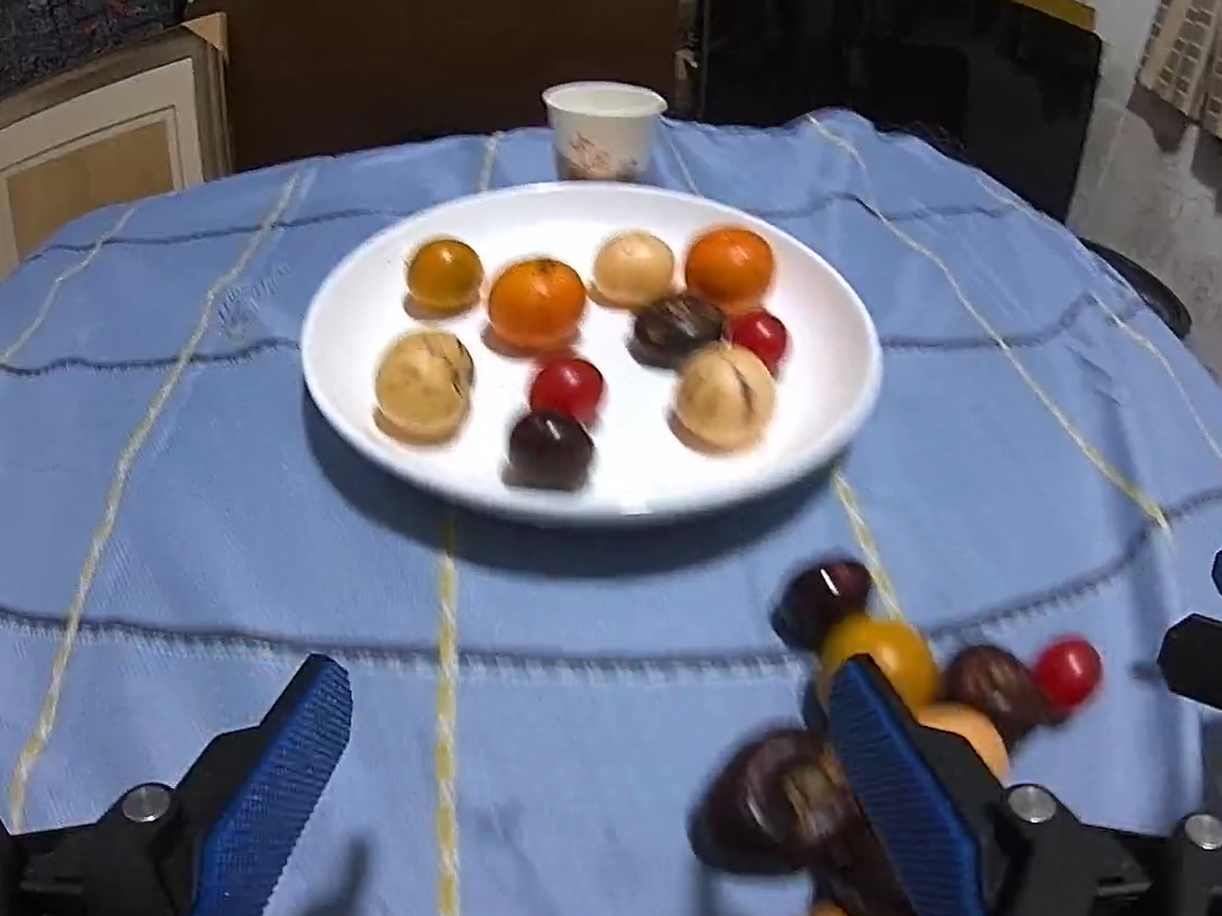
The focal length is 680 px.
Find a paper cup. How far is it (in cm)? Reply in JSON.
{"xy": [607, 126], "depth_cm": 36.0}
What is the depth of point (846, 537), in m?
0.25
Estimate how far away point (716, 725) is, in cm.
20.0
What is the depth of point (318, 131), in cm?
105.6
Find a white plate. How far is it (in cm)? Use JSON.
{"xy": [644, 471], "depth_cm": 26.4}
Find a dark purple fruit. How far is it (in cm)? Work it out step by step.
Location: (552, 447)
Endpoints: (508, 446), (593, 453)
Span in the image = √((593 - 508)² + (453 - 446)²) = 85 px
Physical span ≈ 3.0 cm
Distance = focal length · physical span / span in the image = 680 · 3.0 / 85 = 24.0 cm
